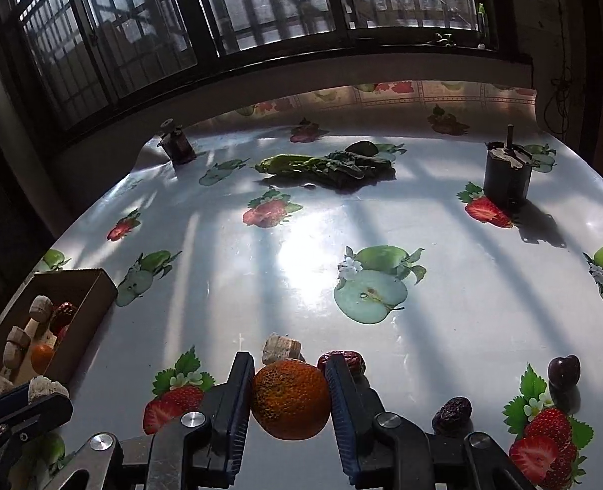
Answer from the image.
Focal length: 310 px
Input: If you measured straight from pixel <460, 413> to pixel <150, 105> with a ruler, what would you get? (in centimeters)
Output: 160.6
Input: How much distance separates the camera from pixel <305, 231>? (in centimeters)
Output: 33.2
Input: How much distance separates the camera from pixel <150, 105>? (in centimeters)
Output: 126.9
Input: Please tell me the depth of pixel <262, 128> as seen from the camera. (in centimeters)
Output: 63.1
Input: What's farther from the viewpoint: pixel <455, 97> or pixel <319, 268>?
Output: pixel <455, 97>
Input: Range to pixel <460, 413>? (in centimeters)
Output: 14.5
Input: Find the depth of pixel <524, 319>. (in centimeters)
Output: 19.4
